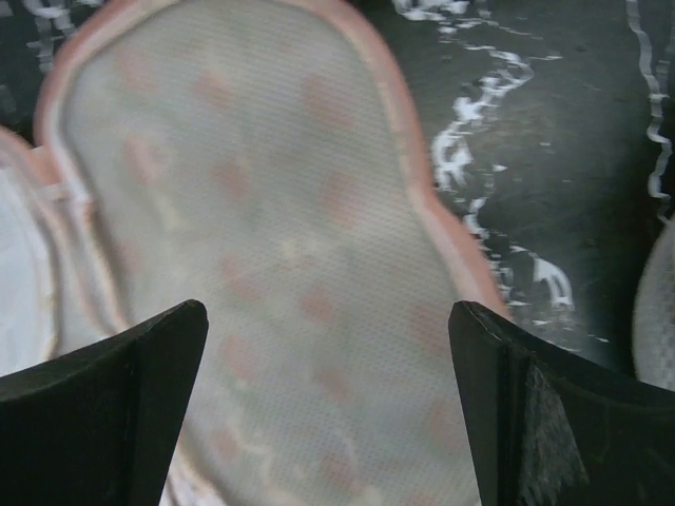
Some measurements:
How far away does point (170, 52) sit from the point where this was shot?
23.1 centimetres

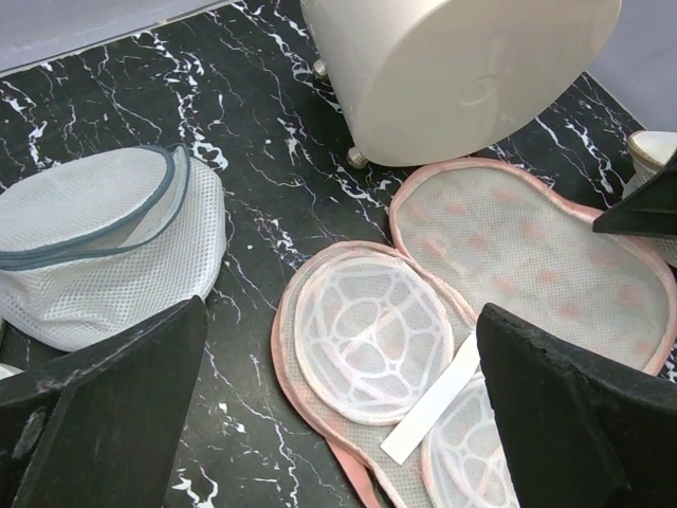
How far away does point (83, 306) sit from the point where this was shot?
34.2 centimetres

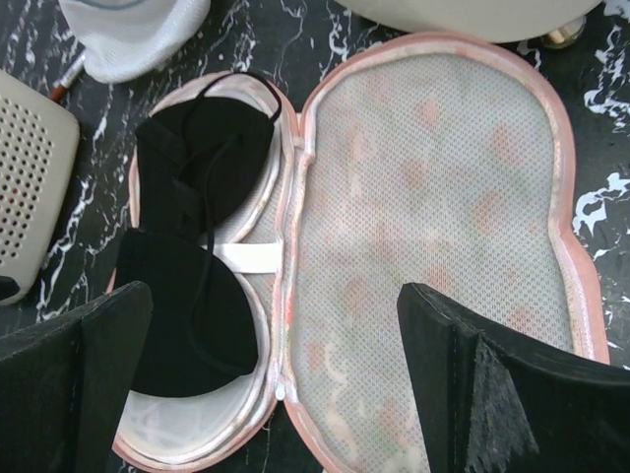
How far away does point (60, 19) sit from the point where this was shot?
58.0 centimetres

